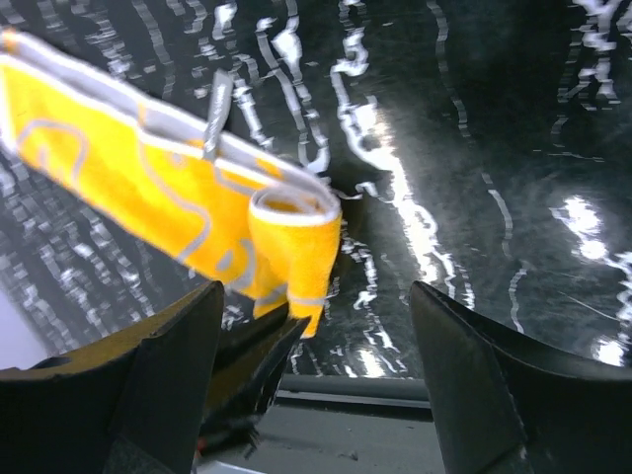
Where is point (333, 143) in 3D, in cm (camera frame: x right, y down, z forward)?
(0.8, -6.1, 24.4)

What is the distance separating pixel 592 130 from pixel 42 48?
1.325 feet

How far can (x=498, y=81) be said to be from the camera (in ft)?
0.617

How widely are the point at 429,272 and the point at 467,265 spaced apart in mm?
25

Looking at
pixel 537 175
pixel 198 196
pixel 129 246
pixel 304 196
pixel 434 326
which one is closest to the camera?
pixel 434 326

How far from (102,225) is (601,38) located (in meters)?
0.437

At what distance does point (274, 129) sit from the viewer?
0.850 ft

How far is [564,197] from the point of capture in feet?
0.648

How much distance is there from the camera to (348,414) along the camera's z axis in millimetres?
358

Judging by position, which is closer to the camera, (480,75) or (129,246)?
(480,75)

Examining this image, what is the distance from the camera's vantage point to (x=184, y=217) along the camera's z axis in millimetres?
326

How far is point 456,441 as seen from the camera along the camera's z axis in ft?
0.330

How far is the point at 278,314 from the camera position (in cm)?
28.5

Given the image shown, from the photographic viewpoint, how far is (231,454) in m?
0.235

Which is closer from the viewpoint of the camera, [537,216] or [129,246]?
[537,216]

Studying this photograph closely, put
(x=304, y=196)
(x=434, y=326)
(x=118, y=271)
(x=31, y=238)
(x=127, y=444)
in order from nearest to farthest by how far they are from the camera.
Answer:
(x=127, y=444) → (x=434, y=326) → (x=304, y=196) → (x=118, y=271) → (x=31, y=238)

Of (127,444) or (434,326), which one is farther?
(434,326)

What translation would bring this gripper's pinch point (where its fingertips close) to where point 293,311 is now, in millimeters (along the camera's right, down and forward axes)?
(-18, 33, 140)

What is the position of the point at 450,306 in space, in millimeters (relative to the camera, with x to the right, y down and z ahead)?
(39, 19, 114)

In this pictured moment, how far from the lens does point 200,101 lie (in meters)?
0.277

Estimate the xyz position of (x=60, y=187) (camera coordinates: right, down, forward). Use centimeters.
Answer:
(-28.1, -5.9, 41.4)

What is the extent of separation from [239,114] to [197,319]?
0.611 ft

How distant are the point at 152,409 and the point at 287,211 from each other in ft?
0.573

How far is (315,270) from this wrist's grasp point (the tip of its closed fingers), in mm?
109

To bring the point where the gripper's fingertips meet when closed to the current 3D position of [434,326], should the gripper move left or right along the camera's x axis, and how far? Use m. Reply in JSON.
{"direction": "right", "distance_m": 0.037}

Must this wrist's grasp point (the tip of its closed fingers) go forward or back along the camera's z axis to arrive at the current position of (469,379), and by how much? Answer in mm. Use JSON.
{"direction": "back", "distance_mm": 58}

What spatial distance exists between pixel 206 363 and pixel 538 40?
19.5cm
